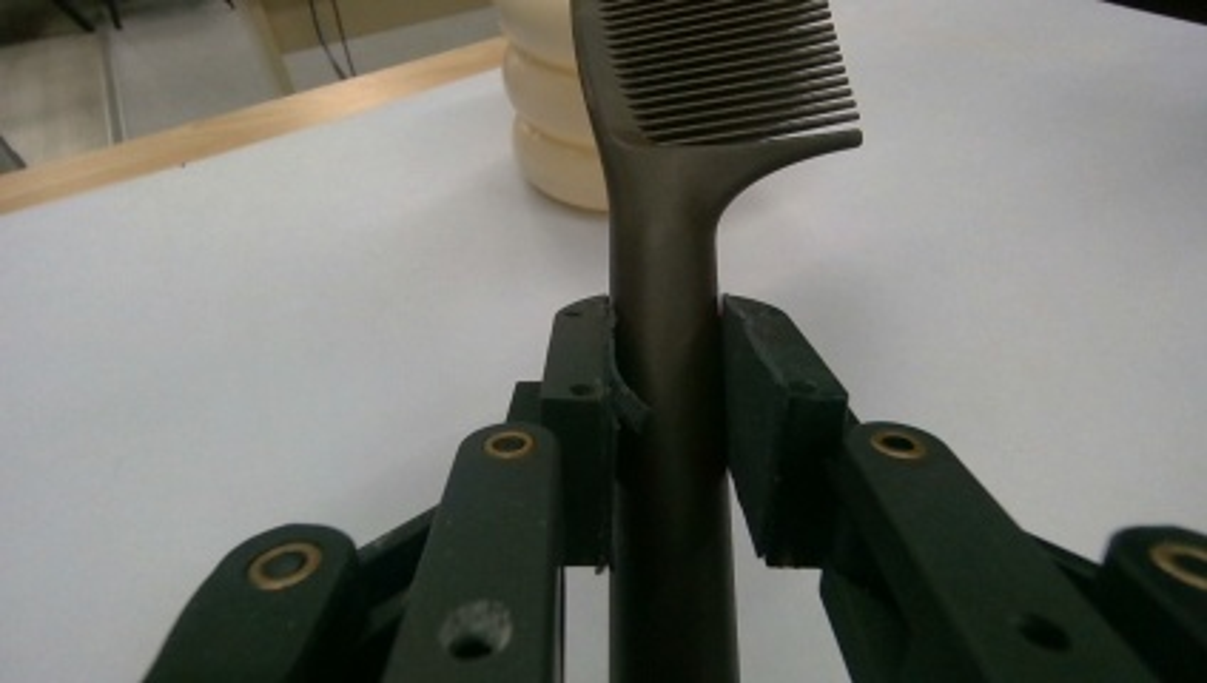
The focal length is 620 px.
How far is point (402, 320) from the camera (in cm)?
24.6
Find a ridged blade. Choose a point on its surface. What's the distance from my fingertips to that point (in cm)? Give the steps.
Where the fingertips would meet: at (658, 353), depth ≈ 11.2 cm
Ridged blade: at (727, 64), depth ≈ 10.3 cm
Ahead = object depth − fingertip depth = 10.3 − 11.2 = -0.9 cm
Right of the fingertips ≈ 1.1 cm
Down from the fingertips ≈ -4.9 cm
Total distance = √(ahead² + right² + down²) = √((-0.9)² + 1.1² + (-4.9)²) = 5.1 cm
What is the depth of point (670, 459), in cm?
8.9
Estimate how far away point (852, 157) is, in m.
0.32
